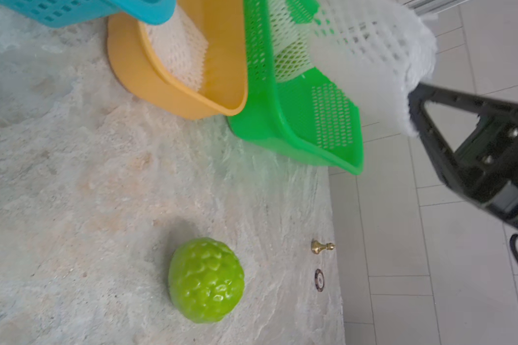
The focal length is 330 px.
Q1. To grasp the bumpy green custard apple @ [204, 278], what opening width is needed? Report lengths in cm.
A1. I'd put it at 6.8 centimeters.

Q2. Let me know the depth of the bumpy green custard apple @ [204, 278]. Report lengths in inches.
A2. Depth: 11.4 inches.

